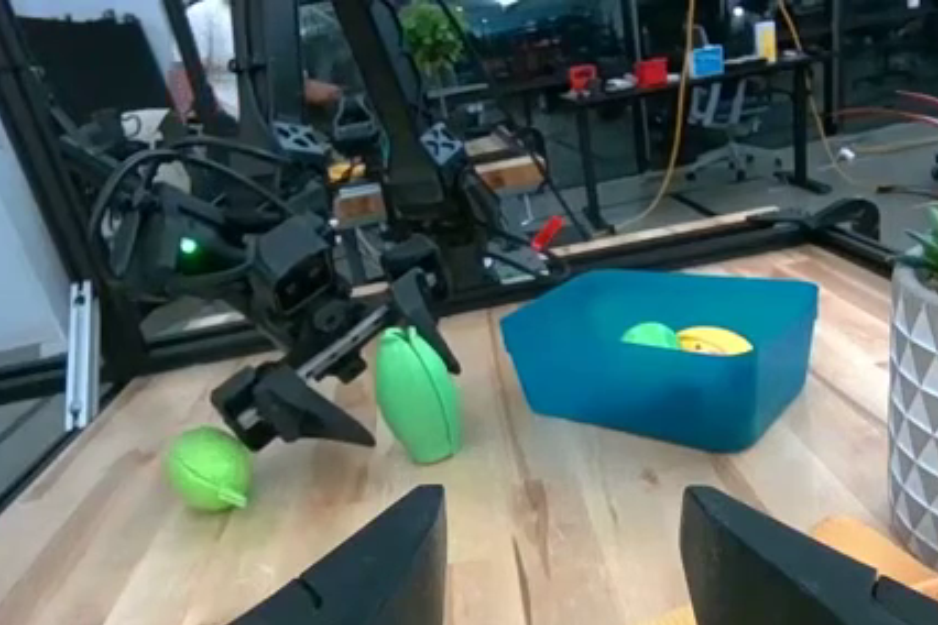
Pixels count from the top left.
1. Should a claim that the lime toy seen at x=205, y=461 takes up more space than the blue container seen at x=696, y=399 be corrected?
yes
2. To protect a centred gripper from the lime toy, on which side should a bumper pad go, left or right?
left
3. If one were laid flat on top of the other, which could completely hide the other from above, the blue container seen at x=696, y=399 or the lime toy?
the blue container
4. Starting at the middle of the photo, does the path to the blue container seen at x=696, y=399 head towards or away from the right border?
towards
